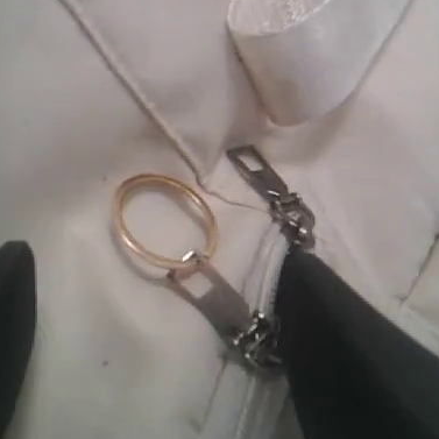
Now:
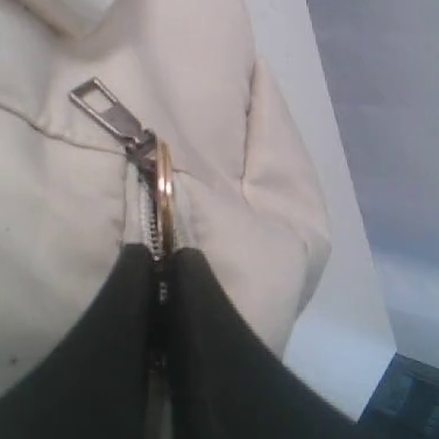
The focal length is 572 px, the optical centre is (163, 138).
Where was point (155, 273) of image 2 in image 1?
on the gripper
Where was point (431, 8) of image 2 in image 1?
out of view
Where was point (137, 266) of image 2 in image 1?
on the gripper
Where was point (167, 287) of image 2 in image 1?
on the gripper
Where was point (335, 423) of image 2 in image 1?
on the gripper
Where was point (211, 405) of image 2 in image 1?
on the gripper
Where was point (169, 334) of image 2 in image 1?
on the gripper
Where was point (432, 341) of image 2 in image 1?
out of view
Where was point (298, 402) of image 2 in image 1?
on the gripper
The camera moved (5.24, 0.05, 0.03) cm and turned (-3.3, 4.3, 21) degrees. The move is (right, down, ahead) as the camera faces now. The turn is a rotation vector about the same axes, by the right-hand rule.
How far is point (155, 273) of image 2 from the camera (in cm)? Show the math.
Same point in image 1: it moves with the camera, so can't triangulate
Estimated depth: about 10.5 cm
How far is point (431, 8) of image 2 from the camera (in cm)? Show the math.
Same point in image 1: out of view, so can't triangulate
Estimated depth: about 39.2 cm
